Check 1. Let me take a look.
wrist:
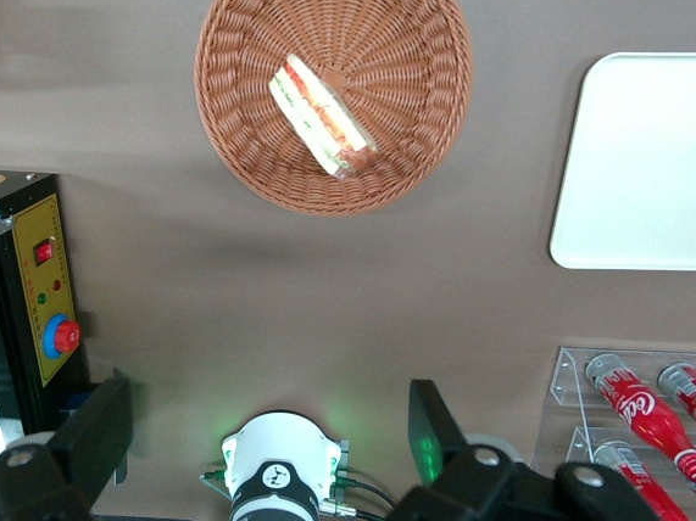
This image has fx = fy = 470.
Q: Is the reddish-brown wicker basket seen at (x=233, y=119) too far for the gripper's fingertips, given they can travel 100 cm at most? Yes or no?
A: No.
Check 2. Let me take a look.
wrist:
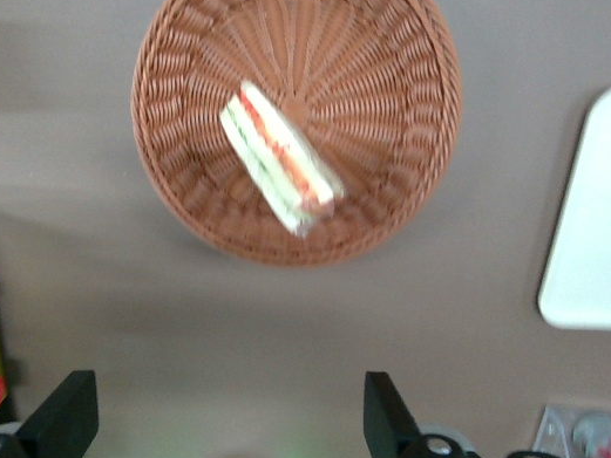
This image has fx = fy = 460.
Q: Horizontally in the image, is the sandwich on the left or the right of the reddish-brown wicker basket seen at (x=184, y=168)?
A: Right.
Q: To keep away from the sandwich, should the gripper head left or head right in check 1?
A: Left.
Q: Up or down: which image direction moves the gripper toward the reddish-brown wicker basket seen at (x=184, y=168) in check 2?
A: Up.
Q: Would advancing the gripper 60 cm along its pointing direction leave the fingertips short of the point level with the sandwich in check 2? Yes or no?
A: No.
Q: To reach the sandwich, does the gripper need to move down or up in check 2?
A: Up.
